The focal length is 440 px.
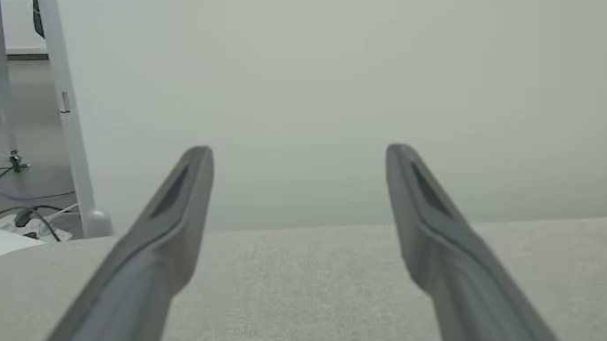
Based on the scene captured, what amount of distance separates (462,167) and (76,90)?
1.965ft

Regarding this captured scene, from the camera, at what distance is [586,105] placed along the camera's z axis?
66.4 centimetres

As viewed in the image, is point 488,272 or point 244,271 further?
point 244,271

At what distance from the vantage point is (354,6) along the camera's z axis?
583mm

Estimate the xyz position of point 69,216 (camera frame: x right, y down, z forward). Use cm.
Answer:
(-54.2, 10.8, 99.0)

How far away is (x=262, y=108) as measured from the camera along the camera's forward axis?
0.640 m

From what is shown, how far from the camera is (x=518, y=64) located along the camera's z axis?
0.629 metres

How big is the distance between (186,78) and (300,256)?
1.064ft

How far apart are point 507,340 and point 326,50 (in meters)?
0.575

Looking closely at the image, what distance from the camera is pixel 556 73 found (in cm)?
63.9

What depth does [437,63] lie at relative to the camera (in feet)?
2.043

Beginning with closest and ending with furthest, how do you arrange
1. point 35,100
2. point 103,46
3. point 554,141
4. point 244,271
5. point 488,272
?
point 488,272, point 244,271, point 103,46, point 554,141, point 35,100

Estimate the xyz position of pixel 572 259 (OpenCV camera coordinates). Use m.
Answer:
(0.258, 0.085, 0.433)

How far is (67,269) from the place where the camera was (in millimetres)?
413

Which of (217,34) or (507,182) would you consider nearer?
(217,34)

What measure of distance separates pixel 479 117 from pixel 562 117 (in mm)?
129

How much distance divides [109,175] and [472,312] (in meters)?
0.691

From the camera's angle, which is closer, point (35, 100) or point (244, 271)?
point (244, 271)

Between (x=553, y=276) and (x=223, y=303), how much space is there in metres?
0.296

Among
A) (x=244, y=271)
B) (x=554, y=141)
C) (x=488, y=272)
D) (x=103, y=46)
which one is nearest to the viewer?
(x=488, y=272)

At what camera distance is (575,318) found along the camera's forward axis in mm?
361

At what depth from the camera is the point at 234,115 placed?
25.30 inches

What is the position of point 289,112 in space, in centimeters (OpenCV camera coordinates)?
(-2.1, -8.7, 64.4)
